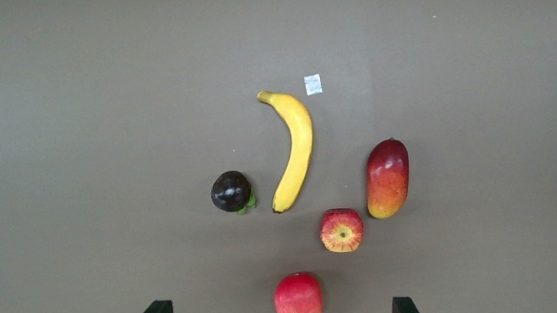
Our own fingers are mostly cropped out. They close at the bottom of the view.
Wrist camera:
[INFO] tool tip to the apple: 0.385 meters.
